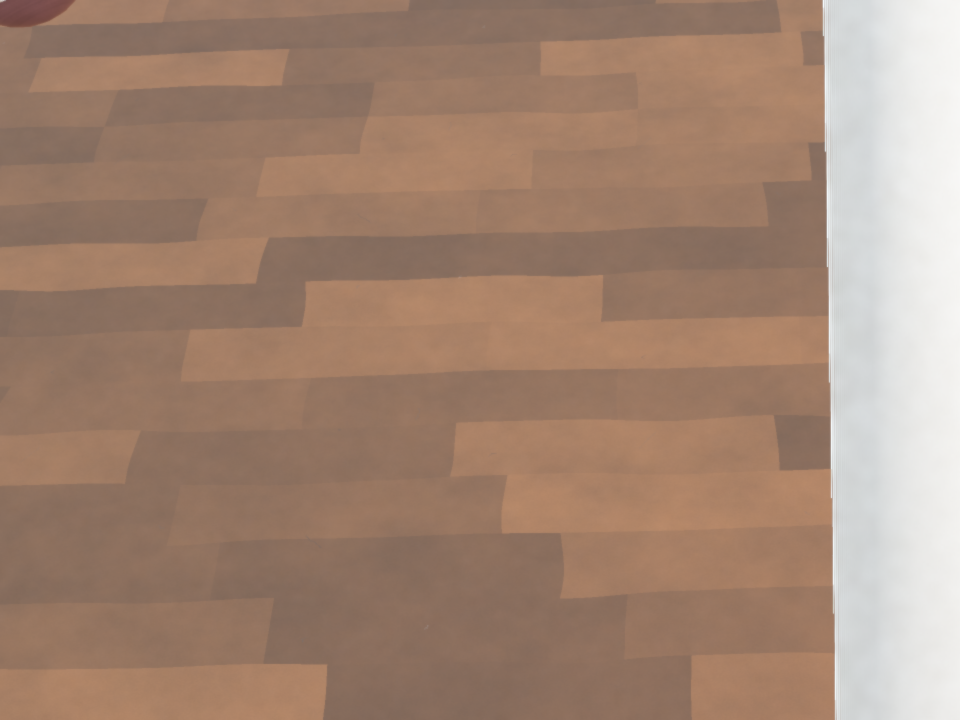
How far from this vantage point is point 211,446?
5.289 feet

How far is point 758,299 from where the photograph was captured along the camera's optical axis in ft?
5.613

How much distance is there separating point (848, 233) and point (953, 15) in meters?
0.088

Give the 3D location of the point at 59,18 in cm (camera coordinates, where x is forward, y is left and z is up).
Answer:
(209.9, 30.8, 25.0)

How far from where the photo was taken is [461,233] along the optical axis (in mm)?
1798

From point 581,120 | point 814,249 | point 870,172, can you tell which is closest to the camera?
point 870,172

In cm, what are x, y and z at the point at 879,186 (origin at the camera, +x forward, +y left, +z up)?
(85.8, -12.0, 5.2)

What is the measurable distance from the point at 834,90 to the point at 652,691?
0.599m

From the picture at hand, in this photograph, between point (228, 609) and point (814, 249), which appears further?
point (814, 249)

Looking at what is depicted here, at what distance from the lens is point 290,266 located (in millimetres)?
1776

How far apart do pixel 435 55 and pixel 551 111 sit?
123 mm

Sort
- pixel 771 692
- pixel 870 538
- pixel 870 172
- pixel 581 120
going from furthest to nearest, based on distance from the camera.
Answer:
pixel 581 120 > pixel 771 692 > pixel 870 538 > pixel 870 172

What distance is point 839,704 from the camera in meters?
0.990

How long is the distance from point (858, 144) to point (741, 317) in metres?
0.840

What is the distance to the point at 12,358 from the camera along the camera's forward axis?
1704 mm

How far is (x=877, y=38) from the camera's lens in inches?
32.79

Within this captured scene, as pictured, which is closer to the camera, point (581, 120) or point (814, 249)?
point (814, 249)

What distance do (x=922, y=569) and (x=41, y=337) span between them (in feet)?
2.959

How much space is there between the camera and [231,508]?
1560 mm

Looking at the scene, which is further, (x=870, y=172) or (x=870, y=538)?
(x=870, y=538)

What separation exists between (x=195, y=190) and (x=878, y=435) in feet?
3.345

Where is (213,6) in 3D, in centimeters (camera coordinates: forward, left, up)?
(210.1, 19.5, 25.9)

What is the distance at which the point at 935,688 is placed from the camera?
3.099 ft
